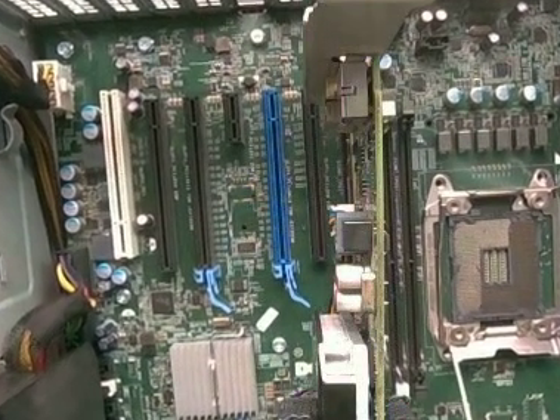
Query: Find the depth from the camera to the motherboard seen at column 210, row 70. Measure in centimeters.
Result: 31.4
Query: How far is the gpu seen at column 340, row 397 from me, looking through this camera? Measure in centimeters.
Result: 12.2
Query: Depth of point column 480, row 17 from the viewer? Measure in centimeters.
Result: 30.9
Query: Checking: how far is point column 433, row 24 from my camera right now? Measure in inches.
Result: 12.1
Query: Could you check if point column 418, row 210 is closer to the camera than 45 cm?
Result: yes
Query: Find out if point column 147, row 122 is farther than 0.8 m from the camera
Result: no
